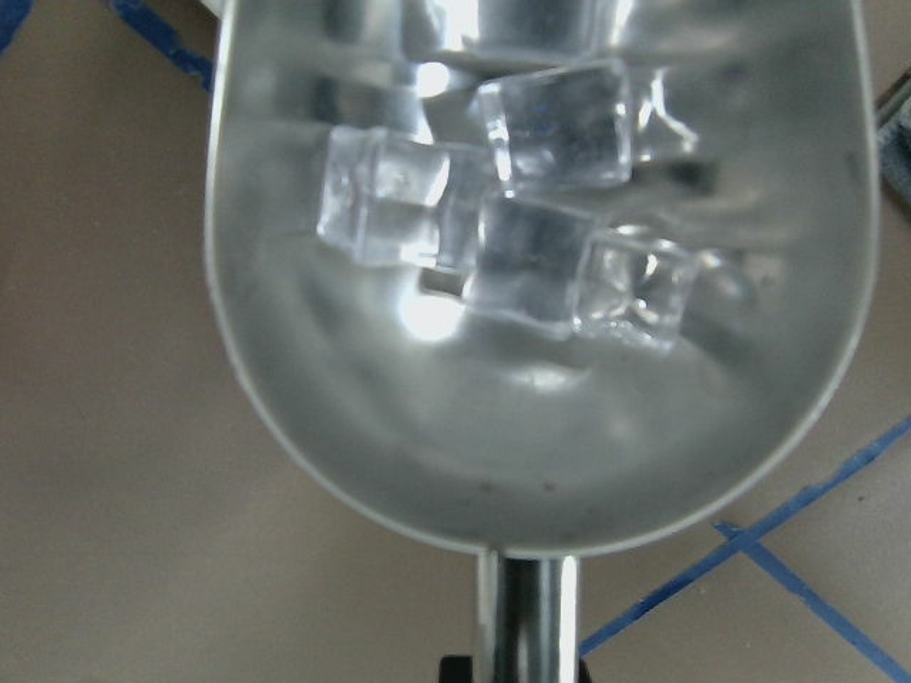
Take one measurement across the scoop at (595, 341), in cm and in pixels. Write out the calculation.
Actual span ≈ 13.0 cm
Edge pixels: (225, 341), (857, 341)
Apparent span = 857 - 225 = 632 px
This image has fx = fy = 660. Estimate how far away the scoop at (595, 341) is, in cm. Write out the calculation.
Distance = focal length · actual span / apparent span = 660 · 13.0 / 632 = 13.6 cm
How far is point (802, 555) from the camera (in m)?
0.346
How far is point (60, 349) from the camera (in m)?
0.290
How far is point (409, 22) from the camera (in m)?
0.148
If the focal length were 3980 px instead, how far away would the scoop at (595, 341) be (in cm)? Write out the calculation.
Distance = focal length · actual span / apparent span = 3980 · 13.0 / 632 = 81.9 cm
